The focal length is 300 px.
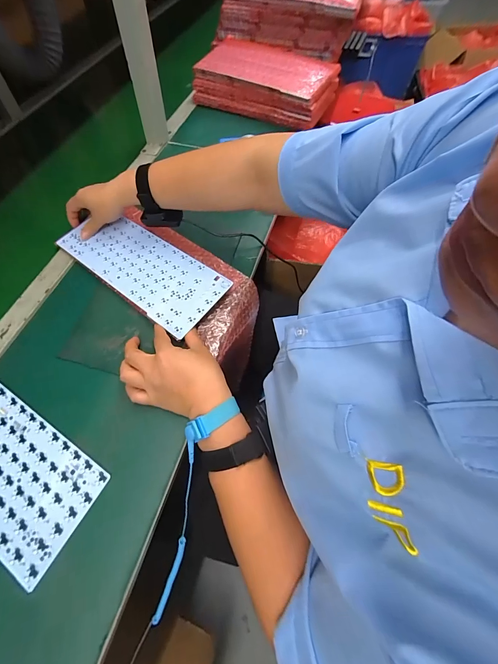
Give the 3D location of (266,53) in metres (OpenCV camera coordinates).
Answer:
(0.036, -0.694, 0.693)

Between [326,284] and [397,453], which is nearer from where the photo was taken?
[397,453]

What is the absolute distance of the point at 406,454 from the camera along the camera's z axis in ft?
0.66

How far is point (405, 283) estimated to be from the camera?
0.23 meters

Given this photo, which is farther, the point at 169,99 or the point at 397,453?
the point at 169,99

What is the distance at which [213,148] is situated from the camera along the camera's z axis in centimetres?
39.1

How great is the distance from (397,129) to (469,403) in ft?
0.76

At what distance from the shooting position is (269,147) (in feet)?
1.20

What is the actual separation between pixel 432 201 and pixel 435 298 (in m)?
0.09

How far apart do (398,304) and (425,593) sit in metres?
0.16

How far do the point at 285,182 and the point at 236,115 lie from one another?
527 millimetres

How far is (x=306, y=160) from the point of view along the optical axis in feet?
1.06

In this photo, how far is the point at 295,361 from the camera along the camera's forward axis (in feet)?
0.97

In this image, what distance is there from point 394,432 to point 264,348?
0.41 metres

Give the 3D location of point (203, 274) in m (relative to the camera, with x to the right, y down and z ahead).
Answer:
(-0.077, -0.096, 0.467)

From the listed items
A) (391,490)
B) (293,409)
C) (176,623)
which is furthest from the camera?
(176,623)

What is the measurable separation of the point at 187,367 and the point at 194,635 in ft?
2.19

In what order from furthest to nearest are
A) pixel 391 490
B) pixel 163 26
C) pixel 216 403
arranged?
pixel 163 26, pixel 216 403, pixel 391 490

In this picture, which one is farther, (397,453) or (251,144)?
(251,144)

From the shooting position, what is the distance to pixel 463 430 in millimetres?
169

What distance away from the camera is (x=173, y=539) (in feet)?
1.68

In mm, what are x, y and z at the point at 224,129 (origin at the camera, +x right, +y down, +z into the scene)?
(-67, -508, 697)

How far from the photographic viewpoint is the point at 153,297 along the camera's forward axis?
44.4 centimetres
